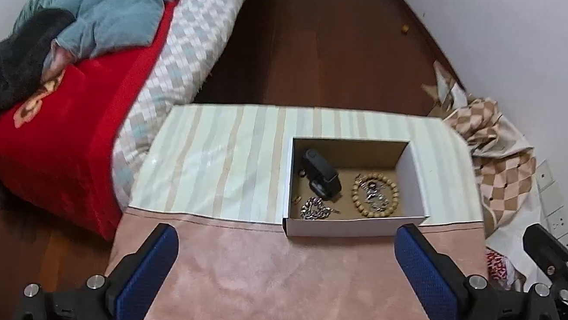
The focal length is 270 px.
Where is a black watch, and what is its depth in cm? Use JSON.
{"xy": [320, 177], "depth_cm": 35.8}
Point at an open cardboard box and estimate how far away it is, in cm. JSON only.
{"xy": [355, 227], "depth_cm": 30.9}
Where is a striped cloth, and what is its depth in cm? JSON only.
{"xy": [217, 166], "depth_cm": 41.7}
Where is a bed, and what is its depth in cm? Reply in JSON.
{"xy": [109, 61], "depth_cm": 53.9}
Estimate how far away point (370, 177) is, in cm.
39.4
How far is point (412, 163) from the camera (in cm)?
34.1
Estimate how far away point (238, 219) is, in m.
0.36
